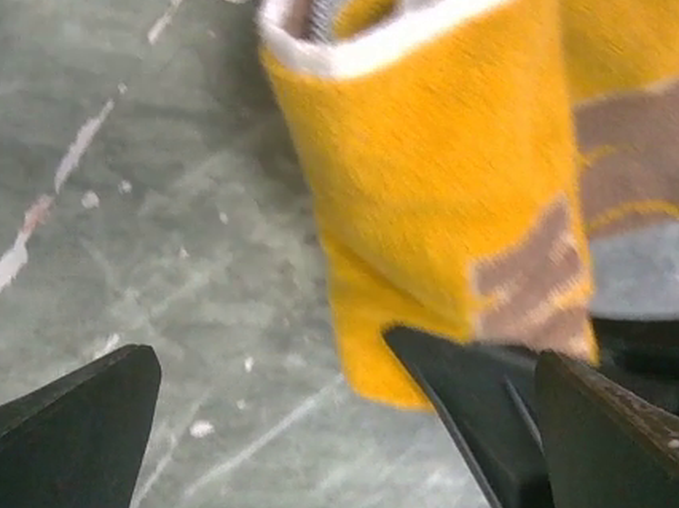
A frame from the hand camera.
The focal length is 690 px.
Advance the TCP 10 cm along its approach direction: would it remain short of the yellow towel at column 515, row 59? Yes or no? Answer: no
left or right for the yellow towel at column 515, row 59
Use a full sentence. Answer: For alignment with the yellow towel at column 515, row 59, the direction of travel is right.
